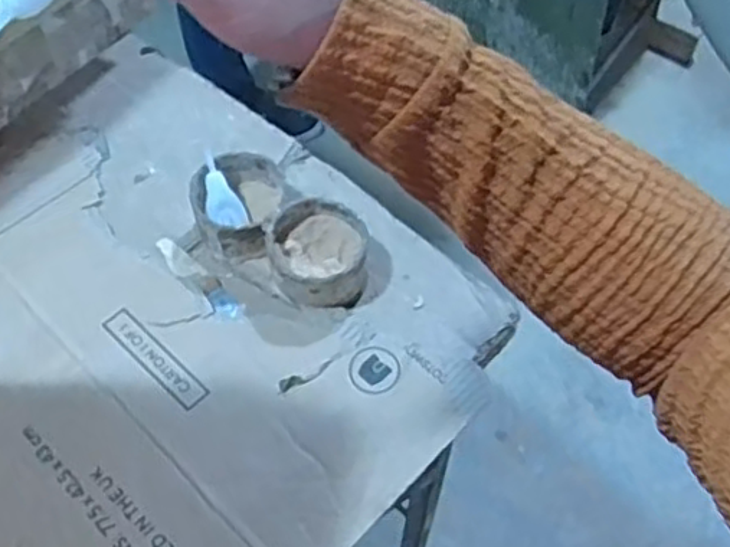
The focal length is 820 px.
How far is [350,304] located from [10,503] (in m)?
0.294

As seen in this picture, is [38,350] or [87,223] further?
[87,223]

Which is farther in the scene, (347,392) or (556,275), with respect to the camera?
(347,392)

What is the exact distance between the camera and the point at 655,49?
1986 millimetres

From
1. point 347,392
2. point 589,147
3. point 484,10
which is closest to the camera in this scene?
point 589,147

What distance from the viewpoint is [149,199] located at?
74.9cm

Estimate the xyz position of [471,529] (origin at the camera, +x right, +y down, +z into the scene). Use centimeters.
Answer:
(18.3, 44.0, 140.2)

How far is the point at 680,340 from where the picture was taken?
0.332 metres

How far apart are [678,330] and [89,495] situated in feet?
1.457

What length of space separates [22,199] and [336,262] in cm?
29.4

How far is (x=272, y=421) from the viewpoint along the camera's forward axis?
0.629 m

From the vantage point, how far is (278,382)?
643 mm

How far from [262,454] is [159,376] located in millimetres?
106

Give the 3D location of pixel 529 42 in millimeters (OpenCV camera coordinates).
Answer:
(353, -497, 1749)

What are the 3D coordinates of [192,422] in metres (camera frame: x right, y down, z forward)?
(-0.131, 0.113, 0.628)

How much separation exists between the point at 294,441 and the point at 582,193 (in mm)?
371

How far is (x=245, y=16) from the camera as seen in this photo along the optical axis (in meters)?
0.269

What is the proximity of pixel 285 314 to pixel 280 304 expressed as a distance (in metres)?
0.012

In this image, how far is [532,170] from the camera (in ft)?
1.020

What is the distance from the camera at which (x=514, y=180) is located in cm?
31.3

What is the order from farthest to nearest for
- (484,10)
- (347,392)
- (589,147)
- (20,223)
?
1. (484,10)
2. (20,223)
3. (347,392)
4. (589,147)

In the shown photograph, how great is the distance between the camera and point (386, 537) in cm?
139.4

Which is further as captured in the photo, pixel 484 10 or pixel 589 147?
pixel 484 10
